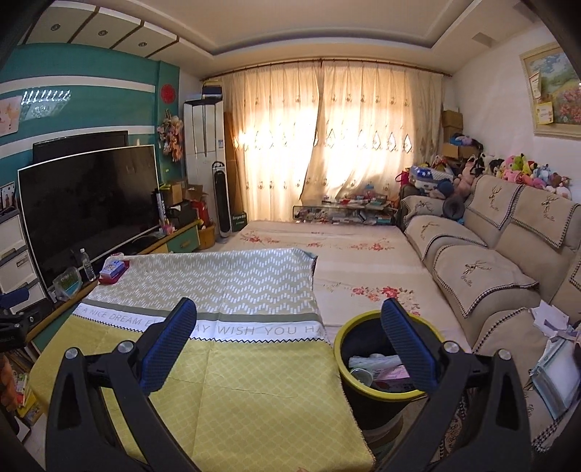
Query: What's the front-to-back distance from the spot at 206,330 to the spot at 348,209, relative to the camera?
Result: about 2.23m
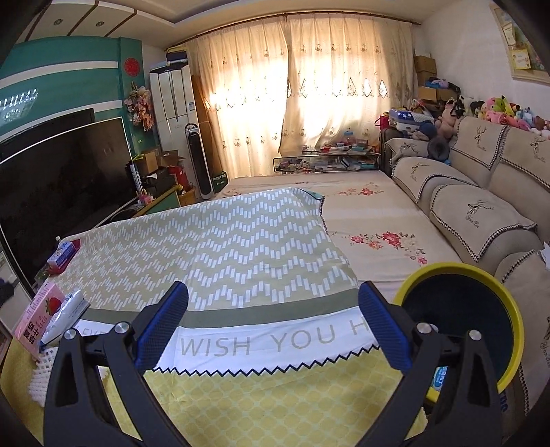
Query: What's the front-to-back distance from the spot at 214,326 to the spot at 353,69, relative to the camera?
Result: about 1.72m
